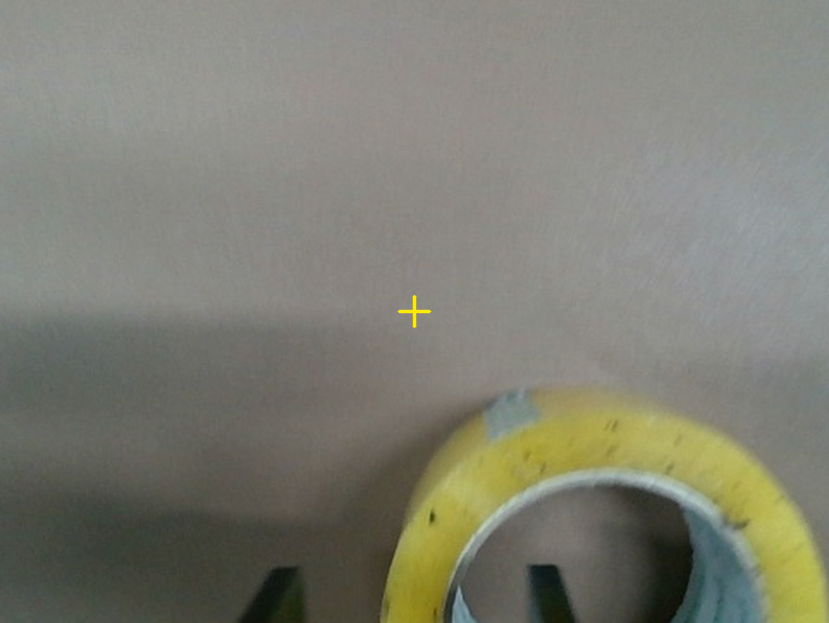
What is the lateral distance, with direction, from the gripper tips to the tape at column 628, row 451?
Right by 5.0 centimetres.
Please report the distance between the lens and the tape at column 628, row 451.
Approx. 15.6 centimetres.
